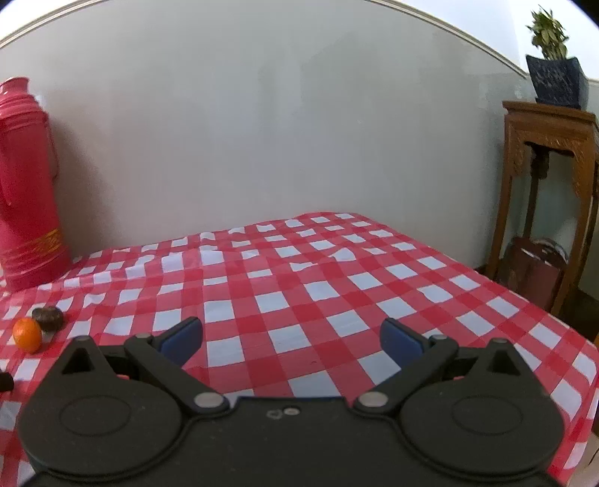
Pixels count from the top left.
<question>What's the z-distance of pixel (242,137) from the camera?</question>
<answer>It's 48.9 cm away.</answer>
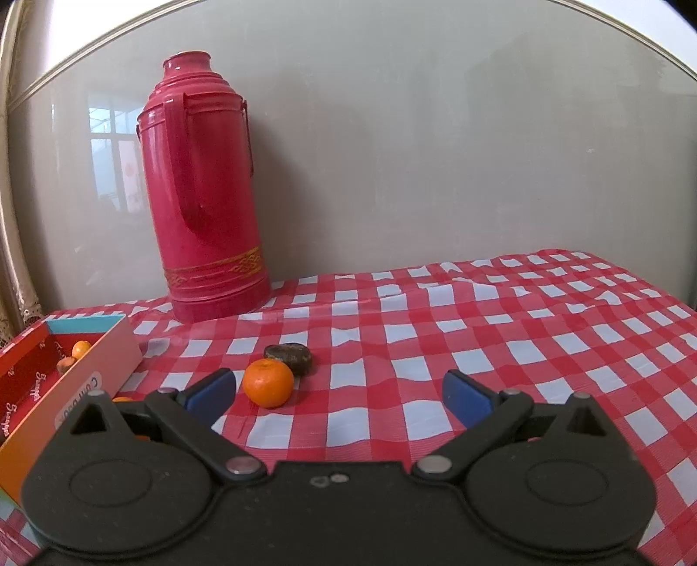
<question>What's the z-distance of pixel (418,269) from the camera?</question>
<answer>It's 49.4 cm away.</answer>
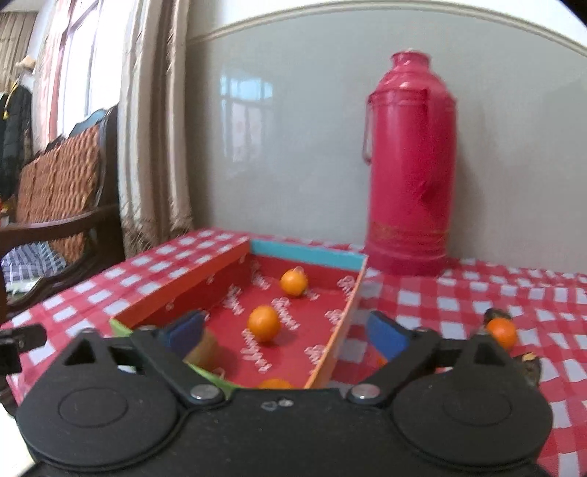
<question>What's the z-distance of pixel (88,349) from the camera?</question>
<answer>It's 7.1 cm away.</answer>
